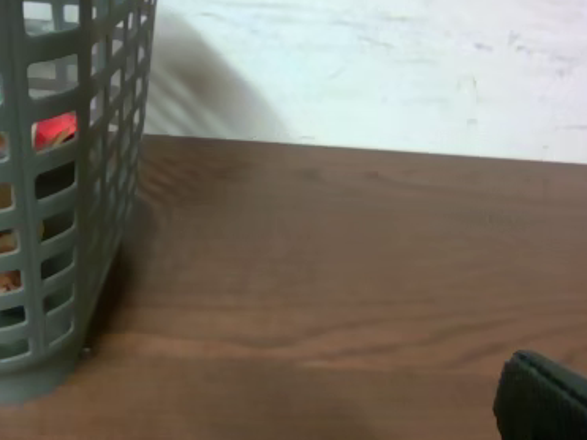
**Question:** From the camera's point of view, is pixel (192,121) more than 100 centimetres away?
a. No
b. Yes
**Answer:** a

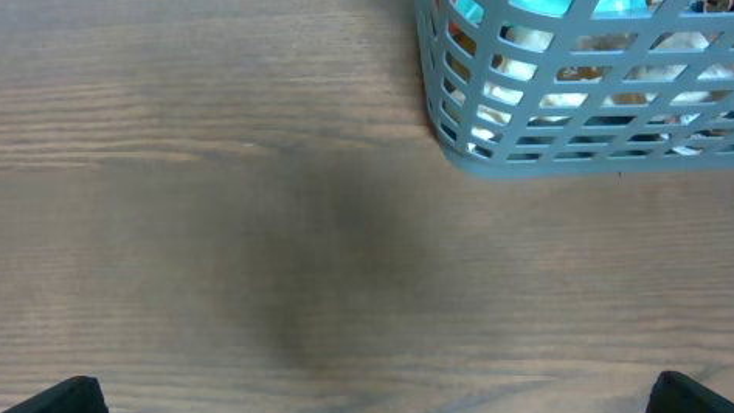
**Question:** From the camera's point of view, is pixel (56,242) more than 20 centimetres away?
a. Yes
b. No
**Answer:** a

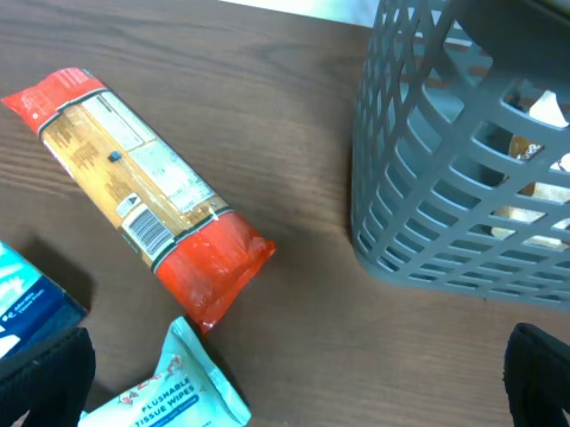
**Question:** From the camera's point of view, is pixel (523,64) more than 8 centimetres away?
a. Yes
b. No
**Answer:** a

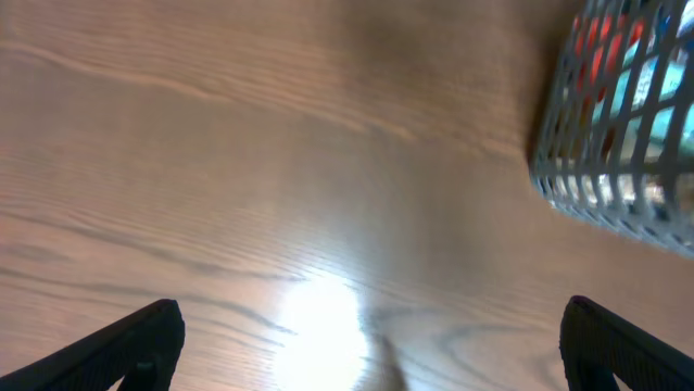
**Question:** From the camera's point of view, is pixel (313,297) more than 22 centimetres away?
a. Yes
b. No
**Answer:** a

